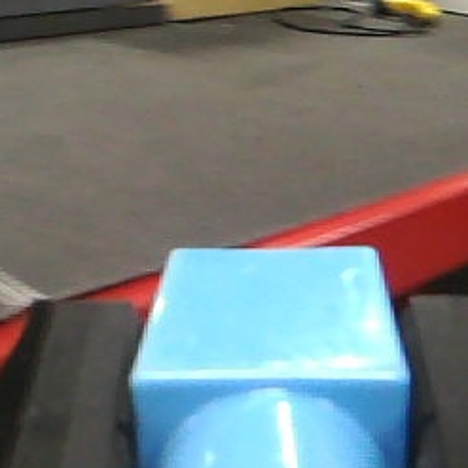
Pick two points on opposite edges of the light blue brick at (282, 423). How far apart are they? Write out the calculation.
Actual size ~ 2.9 cm
Edge pixels: (135, 426), (412, 421)
Size in pixels = sqrt((412 - 135)**2 + (426 - 421)**2) = 277 px
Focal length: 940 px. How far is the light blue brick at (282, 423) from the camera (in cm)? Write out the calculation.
Distance from the camera = focal length * actual size / size in pixels = 940 * 2.9 / 277 = 9.8 cm
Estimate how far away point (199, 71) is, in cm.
144.7
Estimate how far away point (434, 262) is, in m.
1.016
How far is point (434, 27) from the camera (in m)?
1.876
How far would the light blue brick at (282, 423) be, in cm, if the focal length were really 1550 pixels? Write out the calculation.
Distance from the camera = focal length * actual size / size in pixels = 1550 * 2.9 / 277 = 16.2 cm
